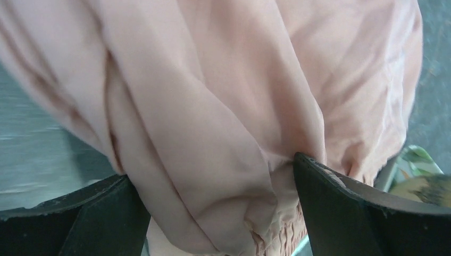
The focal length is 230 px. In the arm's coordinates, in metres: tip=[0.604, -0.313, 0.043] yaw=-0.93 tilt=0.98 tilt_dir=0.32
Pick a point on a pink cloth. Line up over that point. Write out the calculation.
Pink cloth: at (202, 87)
Going straight down, the gripper lands at: (226, 157)
Offset right in the image ≈ -0.027 m
Offset up in the image ≈ 0.036 m
Image right, in the arm's axes = (cos(yaw), sin(yaw)) = (cos(-0.93), sin(-0.93)) = (0.598, -0.802)
Image up, in the arm's axes = (-sin(yaw), cos(yaw)) = (0.802, 0.598)
Move = offset right · image right + offset up · image up = -0.027 · (0.598, -0.802) + 0.036 · (0.802, 0.598) = (0.013, 0.043) m
New position = tip + move = (0.604, -0.313) + (0.013, 0.043) = (0.617, -0.270) m
Length of the move = √(0.013² + 0.043²) = 0.045 m
Lined up to begin with (within 0.02 m)? 0.045 ≥ 0.02, so no
